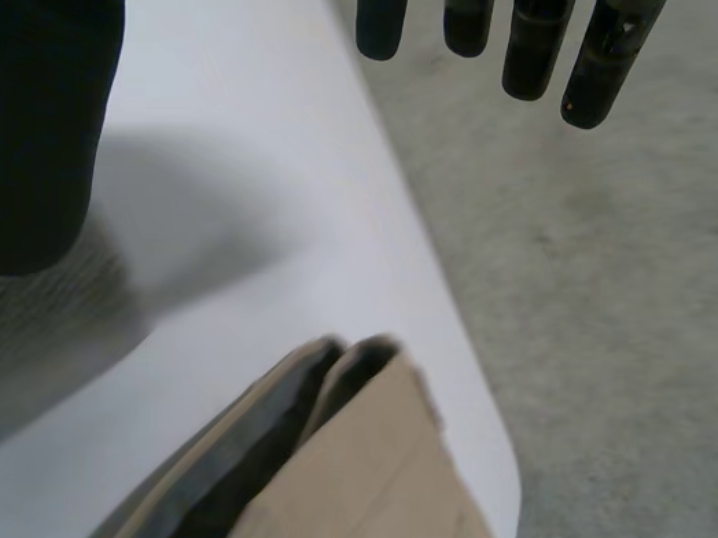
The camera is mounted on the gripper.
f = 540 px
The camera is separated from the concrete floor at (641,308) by 506 millimeters.
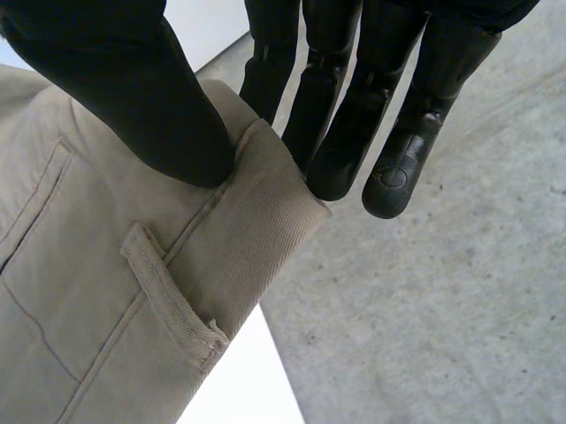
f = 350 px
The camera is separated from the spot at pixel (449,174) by 645 millimeters.
